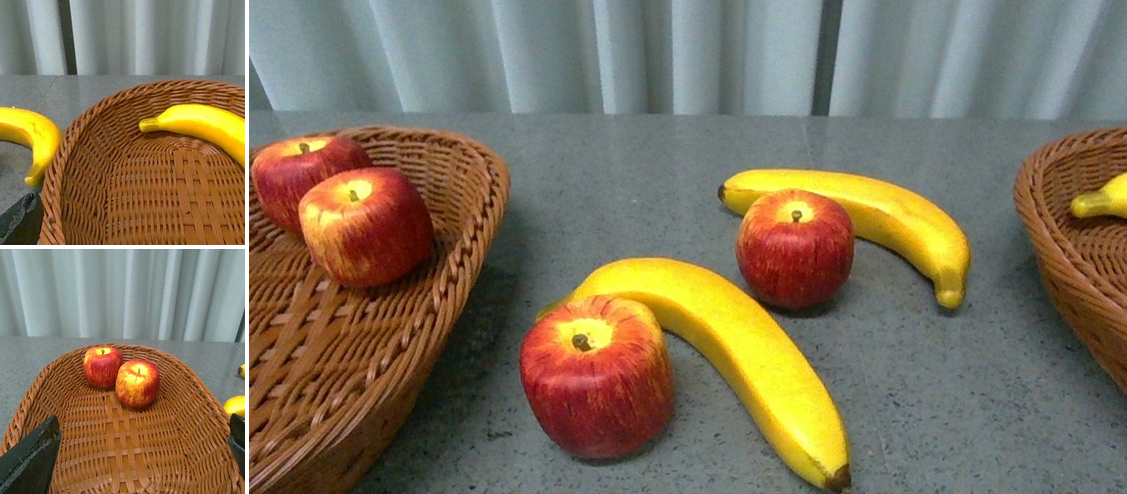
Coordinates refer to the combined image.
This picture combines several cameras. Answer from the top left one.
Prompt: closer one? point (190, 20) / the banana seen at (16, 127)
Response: The banana seen at (16, 127).

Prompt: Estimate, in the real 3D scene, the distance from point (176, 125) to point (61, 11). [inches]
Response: 13.7 in.

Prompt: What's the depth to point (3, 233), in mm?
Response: 82 mm.

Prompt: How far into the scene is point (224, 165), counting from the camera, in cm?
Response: 35.4 cm.

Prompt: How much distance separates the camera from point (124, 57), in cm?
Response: 66.1 cm.

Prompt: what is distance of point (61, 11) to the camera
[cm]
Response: 60.7 cm.

